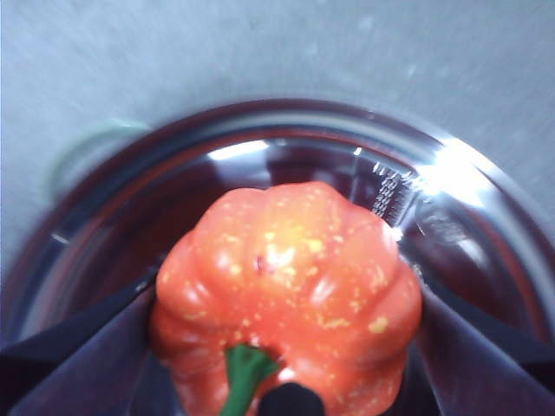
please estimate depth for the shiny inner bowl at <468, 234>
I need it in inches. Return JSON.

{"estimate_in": 7.3}

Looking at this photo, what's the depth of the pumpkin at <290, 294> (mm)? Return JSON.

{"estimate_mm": 93}

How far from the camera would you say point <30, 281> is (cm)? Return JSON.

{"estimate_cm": 16.6}

